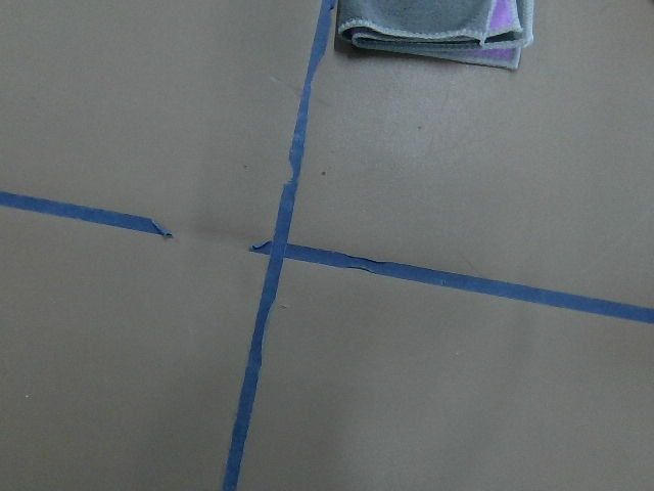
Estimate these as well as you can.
depth from camera for the spot at (616,427)
No need to be exact.
30 cm

depth from camera for the spot at (320,333)
No need to be exact.
31 cm

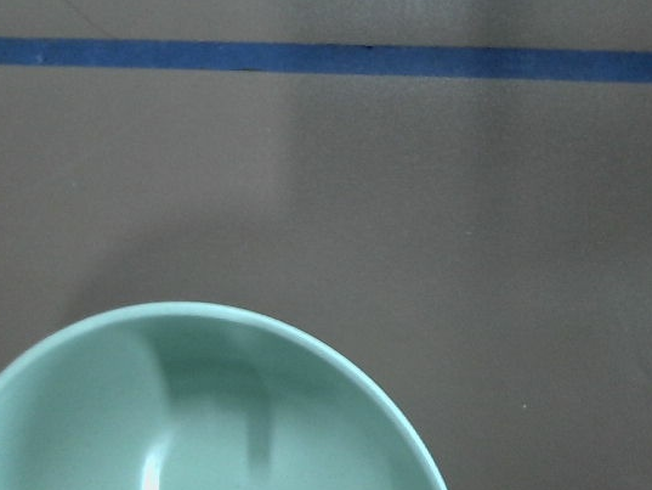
depth from camera for the spot at (483,342)
No need to be exact.
18 cm

depth from camera for the spot at (139,69)
No need to be exact.
20 cm

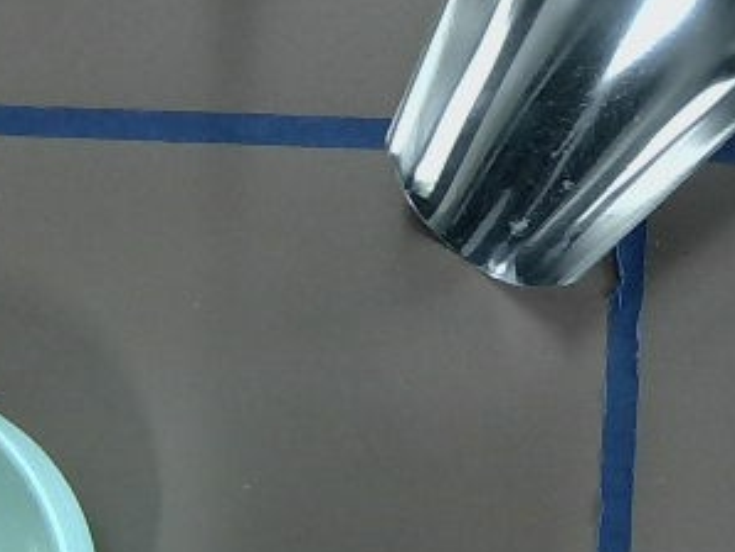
depth from camera for the spot at (255,491)
No need to be exact.
36 cm

depth from camera for the spot at (173,370)
No need to be exact.
37 cm

